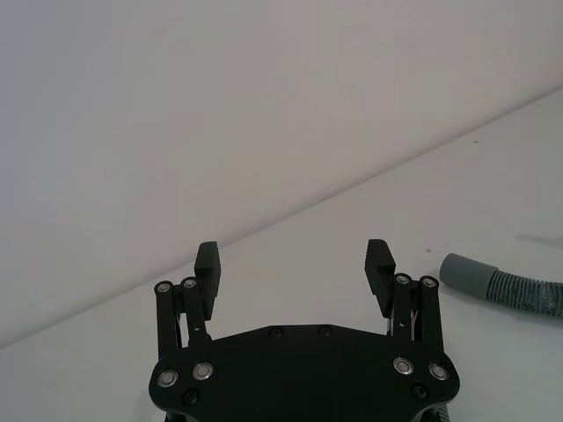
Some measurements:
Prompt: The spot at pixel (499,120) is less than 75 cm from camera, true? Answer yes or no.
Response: Yes.

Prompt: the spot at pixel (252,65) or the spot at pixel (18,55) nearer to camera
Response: The spot at pixel (18,55).

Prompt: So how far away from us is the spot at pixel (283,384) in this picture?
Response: ~8 cm.

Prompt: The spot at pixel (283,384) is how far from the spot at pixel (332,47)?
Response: ~37 cm.

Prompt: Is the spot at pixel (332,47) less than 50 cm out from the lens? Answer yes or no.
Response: Yes.

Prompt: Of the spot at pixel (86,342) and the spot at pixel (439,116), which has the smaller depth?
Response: The spot at pixel (86,342).

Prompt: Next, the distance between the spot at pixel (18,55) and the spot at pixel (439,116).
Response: ~50 cm.

